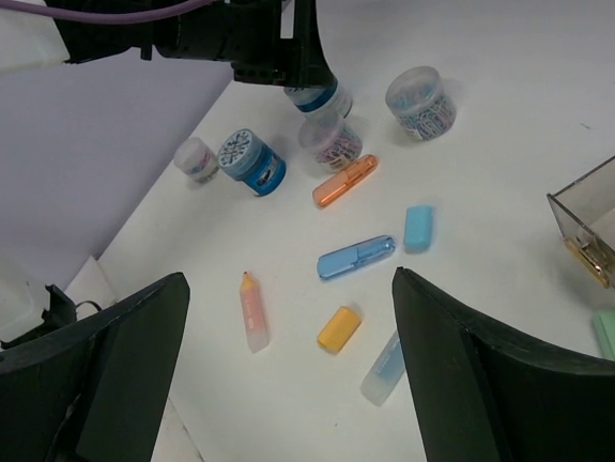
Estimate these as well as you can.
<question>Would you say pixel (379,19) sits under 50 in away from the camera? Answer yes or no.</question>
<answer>Yes</answer>
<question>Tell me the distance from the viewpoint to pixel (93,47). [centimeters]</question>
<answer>Around 34.8 cm.</answer>
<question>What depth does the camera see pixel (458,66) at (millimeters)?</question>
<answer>Around 480 mm.</answer>
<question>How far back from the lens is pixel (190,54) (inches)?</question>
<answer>Roughly 15.4 in.</answer>
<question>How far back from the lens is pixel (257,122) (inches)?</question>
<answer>I'd say 27.1 in.</answer>
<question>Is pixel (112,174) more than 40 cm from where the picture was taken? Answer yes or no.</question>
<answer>Yes</answer>
